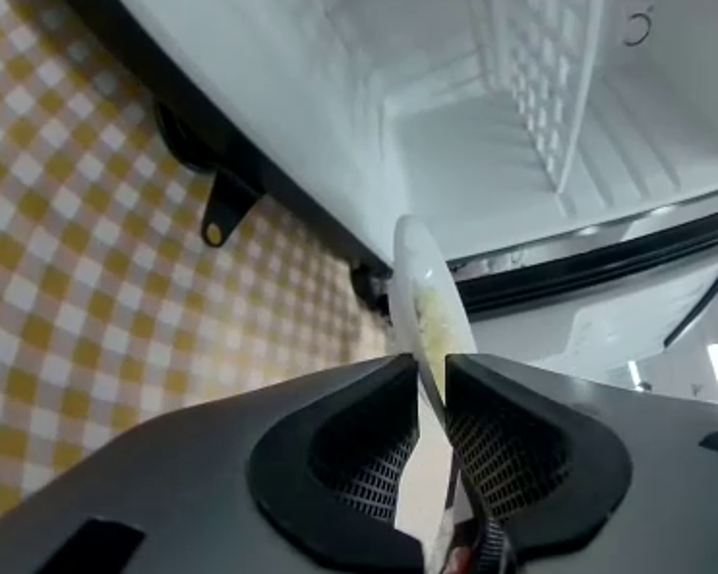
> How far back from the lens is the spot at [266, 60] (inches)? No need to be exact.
About 5in.
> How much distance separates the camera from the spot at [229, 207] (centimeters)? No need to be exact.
About 15cm.
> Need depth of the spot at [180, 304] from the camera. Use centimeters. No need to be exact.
About 14cm.
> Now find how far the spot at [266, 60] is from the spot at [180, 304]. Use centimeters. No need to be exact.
About 13cm.
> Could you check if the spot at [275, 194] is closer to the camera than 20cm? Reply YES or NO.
YES.
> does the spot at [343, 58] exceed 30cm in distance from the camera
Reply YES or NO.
NO.
